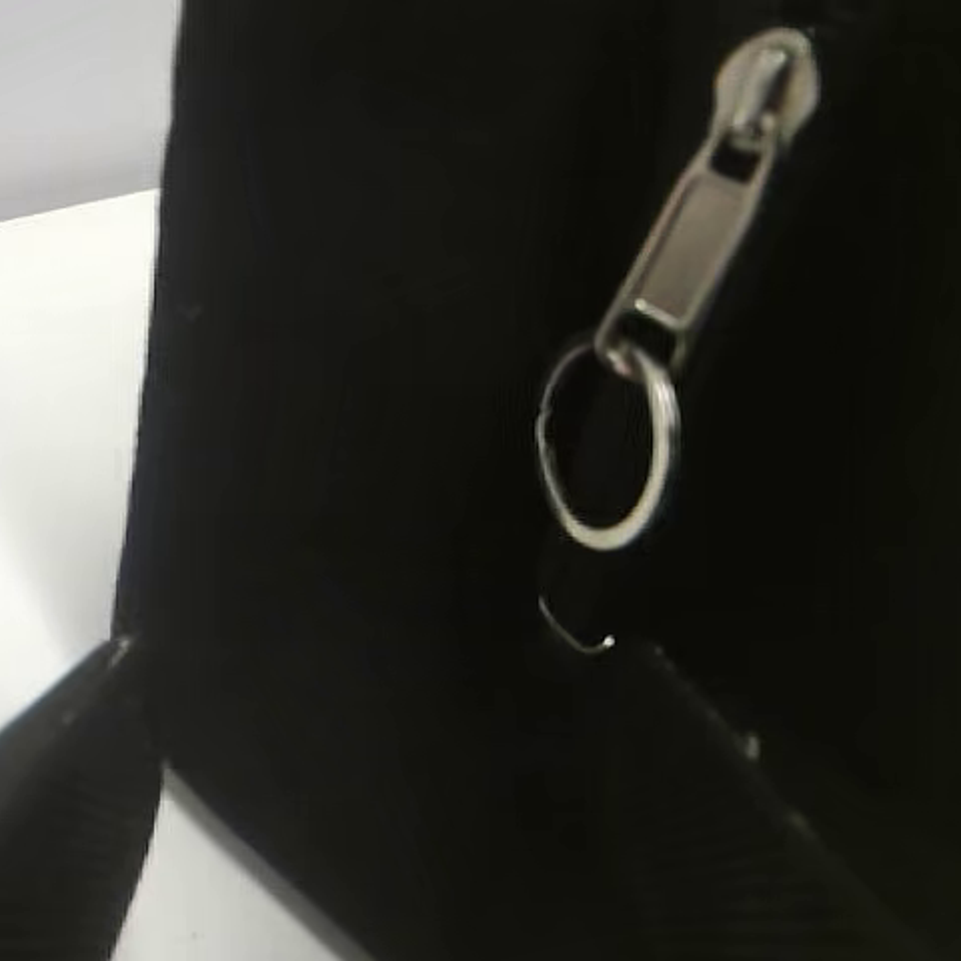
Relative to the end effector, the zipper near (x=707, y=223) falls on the right.
